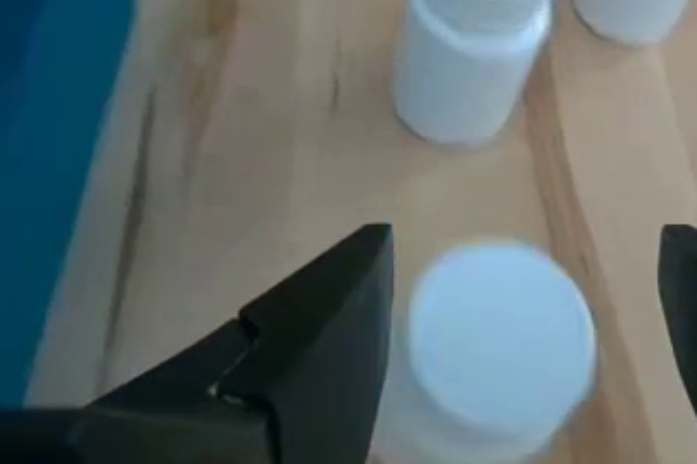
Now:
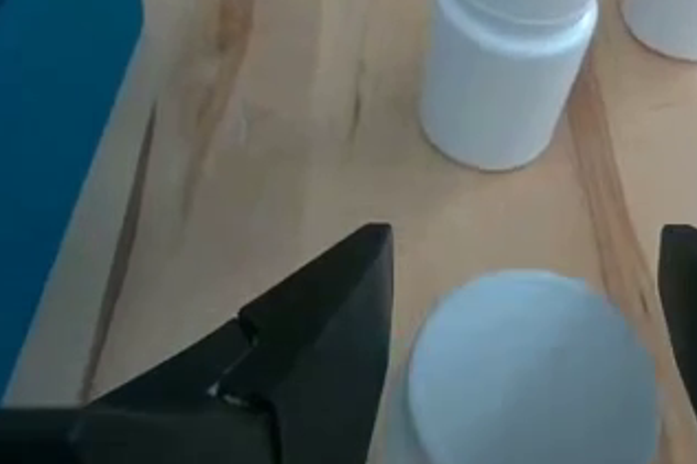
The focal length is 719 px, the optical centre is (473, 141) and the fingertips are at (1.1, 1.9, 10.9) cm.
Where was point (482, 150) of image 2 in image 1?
[449, 133]
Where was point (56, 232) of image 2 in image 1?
[70, 213]
